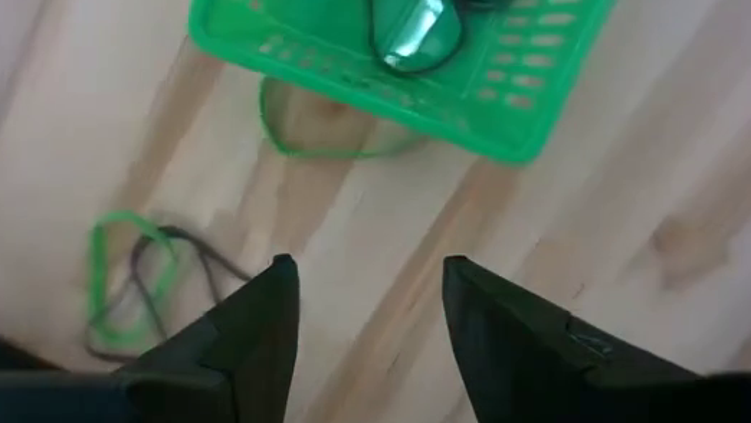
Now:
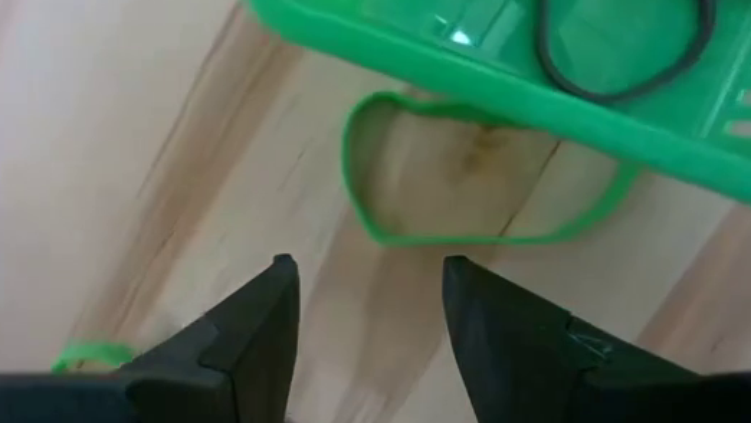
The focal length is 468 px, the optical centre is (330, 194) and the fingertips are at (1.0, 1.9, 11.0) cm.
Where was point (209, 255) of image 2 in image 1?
[186, 166]
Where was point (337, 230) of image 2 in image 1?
[259, 146]
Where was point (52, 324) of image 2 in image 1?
[90, 204]
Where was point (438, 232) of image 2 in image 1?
[319, 151]
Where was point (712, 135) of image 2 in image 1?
[469, 96]
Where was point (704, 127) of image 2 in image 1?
[465, 87]
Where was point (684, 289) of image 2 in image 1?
[459, 196]
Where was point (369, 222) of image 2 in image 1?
[277, 143]
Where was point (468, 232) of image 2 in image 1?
[337, 150]
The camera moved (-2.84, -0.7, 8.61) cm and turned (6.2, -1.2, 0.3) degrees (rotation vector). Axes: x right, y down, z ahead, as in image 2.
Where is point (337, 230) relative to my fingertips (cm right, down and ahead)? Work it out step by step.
In image 1: (259, 146)
Lens distortion: small
Without the rotation = (259, 146) rotated by (-6.2, 1.2, -0.3) degrees = (269, 197)
Disparity in x = 269 - 337 = -68 px
Pixels from centre = 269 - 330 = -61 px
Depth = (focal length * move right - pixels from centre * move ahead) / disparity = (468 * (-2.84) - (-61) * 8.61) / (-68) = (-1329.12 - (-525.21)) / (-68) = -803.91 / (-68) = 11.8 cm
Right of the camera = (x - centre x) * depth / focal length = (337 - 330) * 11.8 / 468 = 0.2 cm
Down from the camera = (y - centre y) * depth / focal length = (230 - 194) * 11.8 / 468 = 0.9 cm
Offset = (right, down, depth) - fingertips = (0.2, 0.9, 11.8) - (1.0, 1.9, 11.0) = (-0.8, -1.0, 0.8) cm
Would closing now pinch that exact spot? maybe
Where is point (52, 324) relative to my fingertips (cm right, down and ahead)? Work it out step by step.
In image 1: (90, 204)
Lens distortion: small
Without the rotation = (90, 204) rotated by (-6.2, 1.2, -0.3) degrees = (101, 256)
Disparity in y = 256 - 324 = -68 px
Pixels from centre = 256 - 194 = 62 px
Depth = (focal length * move down - pixels from centre * move ahead) / disparity = (468 * (-0.7) - 62 * 8.61) / (-68) = (-327.6 - 533.82) / (-68) = -861.42 / (-68) = 12.7 cm
Right of the camera = (x - centre x) * depth / focal length = (52 - 330) * 12.7 / 468 = -7.5 cm
Down from the camera = (y - centre y) * depth / focal length = (324 - 194) * 12.7 / 468 = 3.5 cm
Offset = (right, down, depth) - fingertips = (-7.5, 3.5, 12.7) - (1.0, 1.9, 11.0) = (-8.5, 1.6, 1.7) cm
Would closing now pinch that exact spot? no
